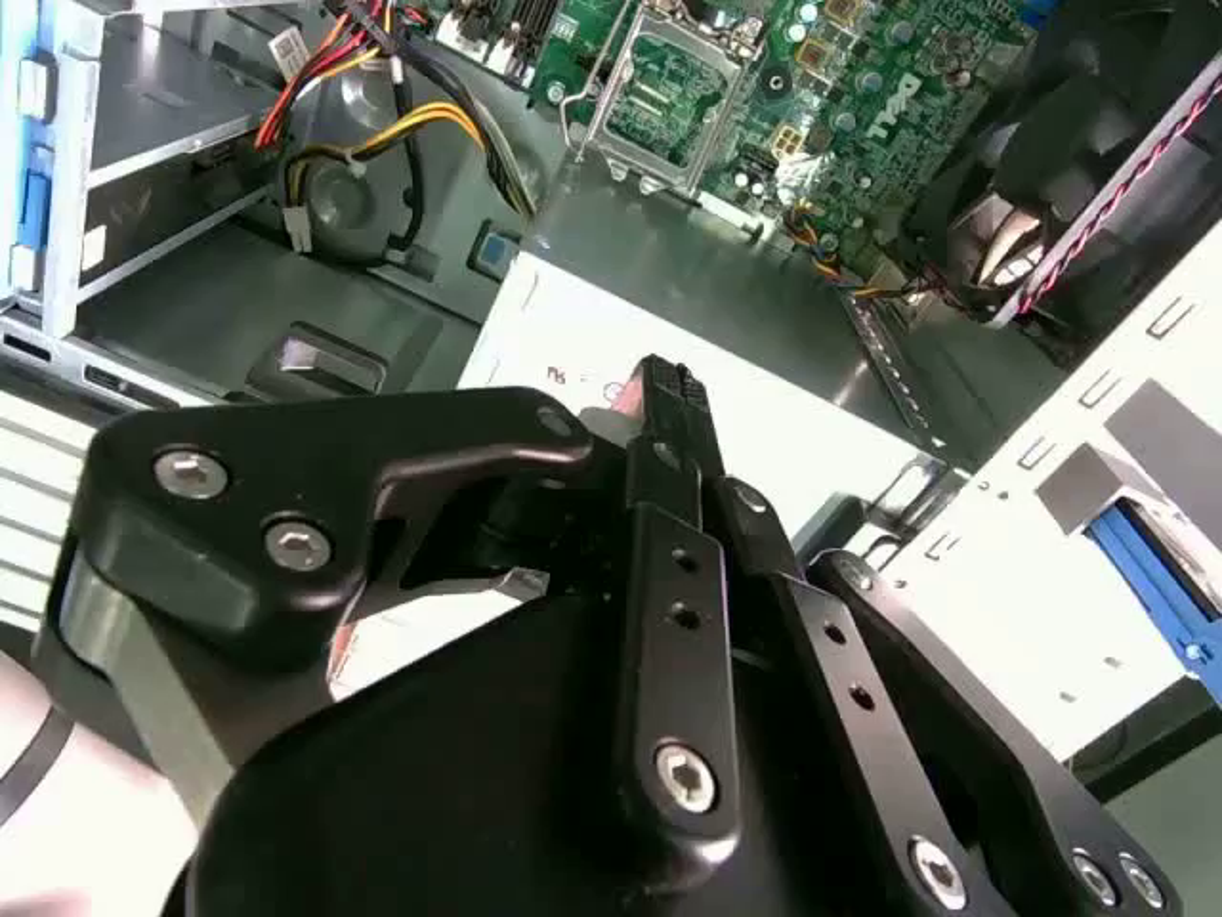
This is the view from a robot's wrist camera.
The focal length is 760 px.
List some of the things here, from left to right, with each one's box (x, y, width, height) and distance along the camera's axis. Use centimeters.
- green motherboard: [531, 0, 504, 277]; 29.9 cm
- black cooling fan: [894, 0, 328, 355]; 20.3 cm

